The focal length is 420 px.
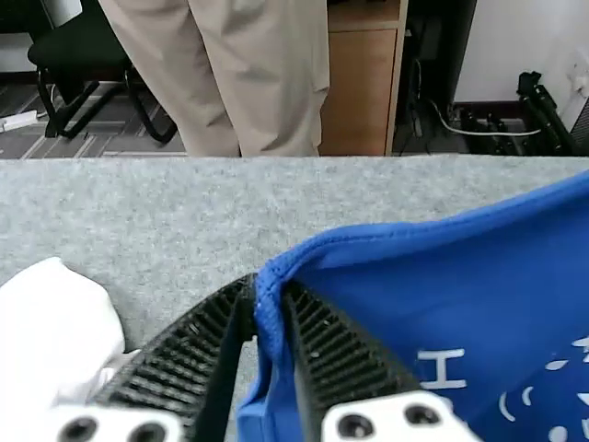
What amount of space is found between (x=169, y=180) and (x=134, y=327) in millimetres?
165

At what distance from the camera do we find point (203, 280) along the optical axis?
12.92 inches

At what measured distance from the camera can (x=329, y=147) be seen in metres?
0.84

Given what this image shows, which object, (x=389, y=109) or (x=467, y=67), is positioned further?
(x=467, y=67)

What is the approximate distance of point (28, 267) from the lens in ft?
1.18

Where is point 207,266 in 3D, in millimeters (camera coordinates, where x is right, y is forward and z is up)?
(-62, 339, -40)

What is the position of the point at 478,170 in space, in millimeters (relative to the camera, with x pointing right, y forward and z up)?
(172, 372, 41)

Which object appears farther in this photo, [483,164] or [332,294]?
[483,164]

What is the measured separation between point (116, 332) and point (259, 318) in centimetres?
18.9

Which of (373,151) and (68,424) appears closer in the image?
(68,424)

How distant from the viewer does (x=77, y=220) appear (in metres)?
0.39

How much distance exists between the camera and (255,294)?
4.78 inches

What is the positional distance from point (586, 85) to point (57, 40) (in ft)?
5.28

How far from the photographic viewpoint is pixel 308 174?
40.3cm

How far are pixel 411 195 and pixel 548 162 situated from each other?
0.401 feet

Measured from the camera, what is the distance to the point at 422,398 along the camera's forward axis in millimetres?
76

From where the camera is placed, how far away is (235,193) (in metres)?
0.40

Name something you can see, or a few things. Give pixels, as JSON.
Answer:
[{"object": "white cloth", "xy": [46, 321]}]
